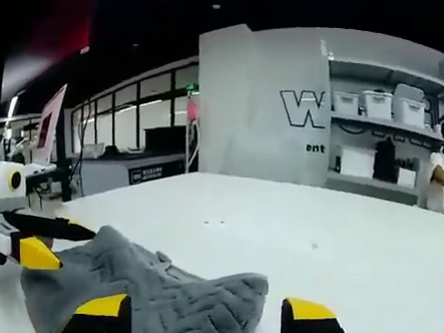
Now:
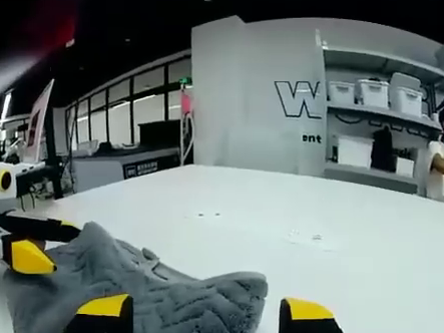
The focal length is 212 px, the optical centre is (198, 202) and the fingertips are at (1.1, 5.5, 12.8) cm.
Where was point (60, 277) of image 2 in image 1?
[78, 275]
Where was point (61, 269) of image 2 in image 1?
[78, 267]
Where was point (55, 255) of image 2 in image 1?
[71, 254]
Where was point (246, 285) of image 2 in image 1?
[250, 284]
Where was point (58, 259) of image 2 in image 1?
[75, 258]
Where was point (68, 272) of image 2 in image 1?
[86, 270]
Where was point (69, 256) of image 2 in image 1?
[87, 256]
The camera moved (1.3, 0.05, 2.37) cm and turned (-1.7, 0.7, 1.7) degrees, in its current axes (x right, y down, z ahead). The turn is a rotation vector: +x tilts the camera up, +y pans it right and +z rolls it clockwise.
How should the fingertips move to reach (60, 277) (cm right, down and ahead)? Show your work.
In image 1: (78, 275)
Lens distortion: too large to triangulate
Estimated depth ≈ 17.6 cm
Right of the camera ≈ -14.3 cm
Down from the camera ≈ 7.7 cm
From the fingertips = (right, down, depth) − fingertips = (-14.3, 7.7, 17.6) − (1.1, 5.5, 12.8) = (-15.4, 2.2, 4.8) cm
Between the fingers? no
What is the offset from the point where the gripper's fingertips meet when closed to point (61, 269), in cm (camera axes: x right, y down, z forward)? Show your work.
In image 1: (78, 267)
Lens distortion: too large to triangulate
Estimated depth ≈ 18.7 cm
Right of the camera ≈ -14.9 cm
Down from the camera ≈ 7.2 cm
From the fingertips = (right, down, depth) − fingertips = (-14.9, 7.2, 18.7) − (1.1, 5.5, 12.8) = (-16.0, 1.7, 5.9) cm
Between the fingers? no
